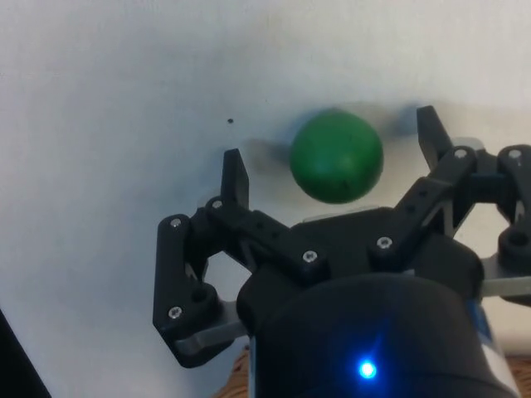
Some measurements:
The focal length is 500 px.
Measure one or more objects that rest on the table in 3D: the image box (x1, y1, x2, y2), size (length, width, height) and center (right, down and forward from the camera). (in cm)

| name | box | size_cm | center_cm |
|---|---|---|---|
| green ball | [290, 109, 383, 204] | [4.0, 3.3, 4.1] | [3.2, -2.3, 23.5] |

